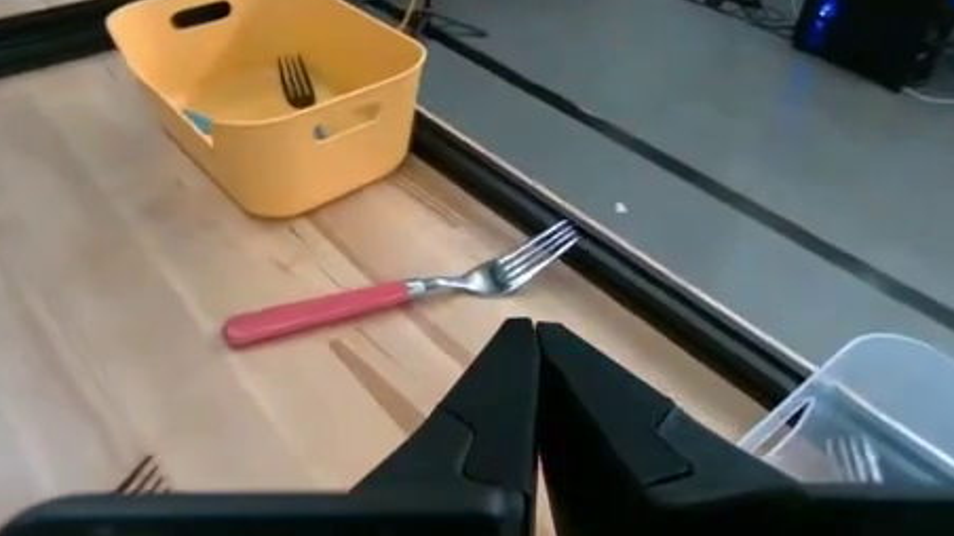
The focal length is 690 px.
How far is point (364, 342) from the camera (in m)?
0.35
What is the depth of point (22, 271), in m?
0.38
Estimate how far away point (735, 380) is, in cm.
33.7
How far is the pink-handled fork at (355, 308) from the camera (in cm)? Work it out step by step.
Actual size ≈ 18.9 cm
Edge pixels: (228, 345), (571, 247)
Size in pixels = √((571 - 228)² + (345 - 247)²) = 357 px
Depth = focal length · actual size / size in pixels = 690 · 18.9 / 357 = 36.5 cm
